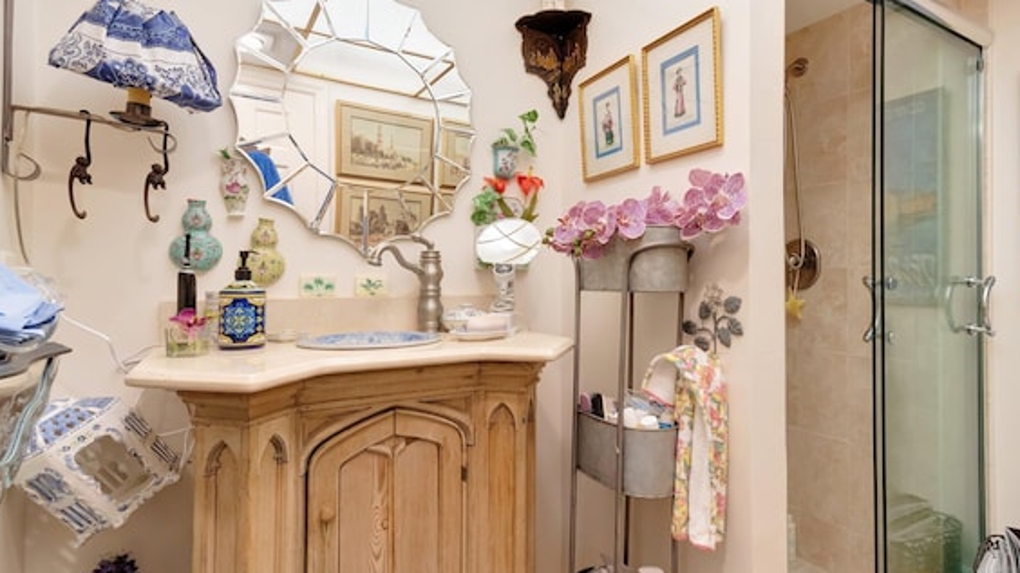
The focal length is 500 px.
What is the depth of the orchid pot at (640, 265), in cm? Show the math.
Edge pixels: (574, 260), (690, 262)
Real span ≈ 27.4 cm
Apparent span = √((690 - 574)² + (262 - 260)²) = 116 px
Distance = focal length × real span / apparent span = 500 × 27.4 / 116 = 118.1 cm
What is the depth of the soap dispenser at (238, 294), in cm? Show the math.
Edge pixels: (242, 250), (241, 349)
Real span ≈ 21.0 cm
Apparent span = √((242 - 241)² + (349 - 250)²) = 99 px
Distance = focal length × real span / apparent span = 500 × 21.0 / 99 = 106.1 cm
